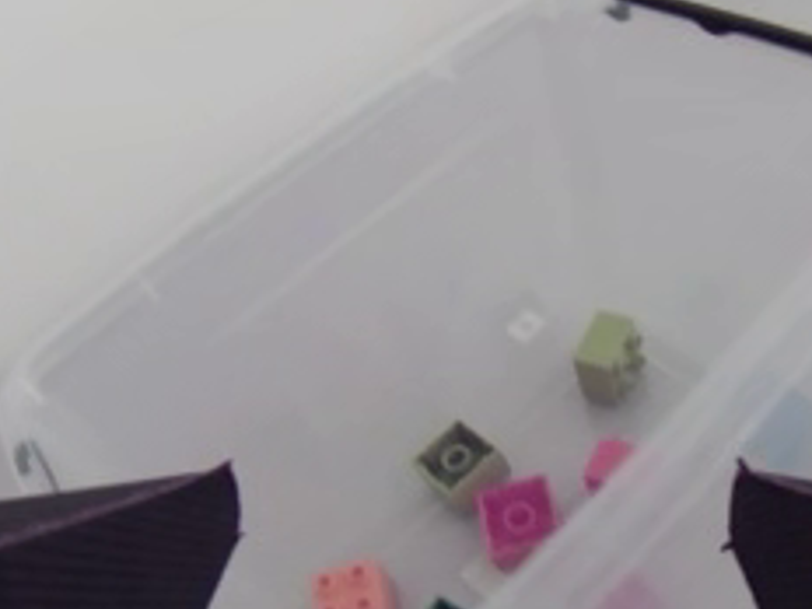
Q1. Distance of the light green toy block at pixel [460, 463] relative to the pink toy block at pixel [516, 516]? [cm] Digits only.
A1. 4.1

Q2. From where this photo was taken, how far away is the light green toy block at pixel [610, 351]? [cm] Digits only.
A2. 36.2

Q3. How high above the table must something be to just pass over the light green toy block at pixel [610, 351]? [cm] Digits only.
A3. 3.4

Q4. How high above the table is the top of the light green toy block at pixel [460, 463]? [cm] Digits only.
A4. 2.7

